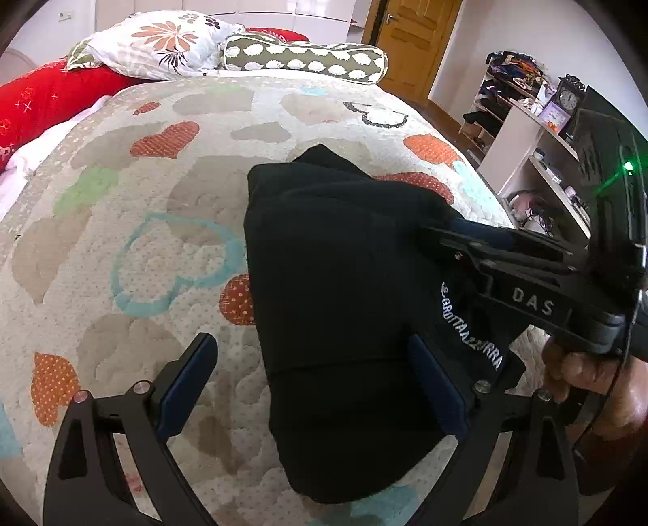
| more distant of the point at x=321, y=100 / the heart-print quilt near x=133, y=210 | the point at x=321, y=100 |
| closer one (the point at x=387, y=137, the point at x=123, y=239) | the point at x=123, y=239 |
| farther from lens, the point at x=306, y=292 or the point at x=234, y=206 | the point at x=234, y=206 |
| lens-to-point at x=194, y=166 distance | 21 cm |
| distance from camera to the point at x=468, y=238 | 12 cm |
